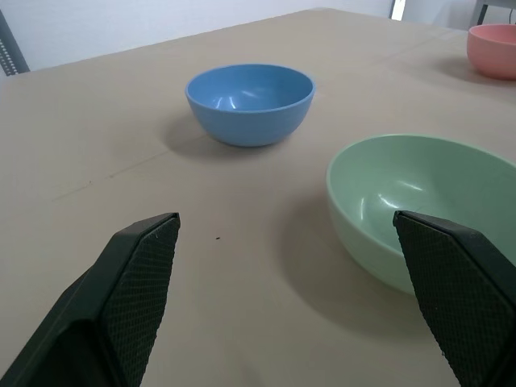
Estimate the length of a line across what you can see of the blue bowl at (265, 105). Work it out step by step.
Real span ≈ 11.3 cm
Endpoints: (190, 105), (309, 105)
Span in pixels = 309 − 190 = 119 px
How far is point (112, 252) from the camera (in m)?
0.07
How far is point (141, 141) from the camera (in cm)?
34.5
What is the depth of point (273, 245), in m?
0.22
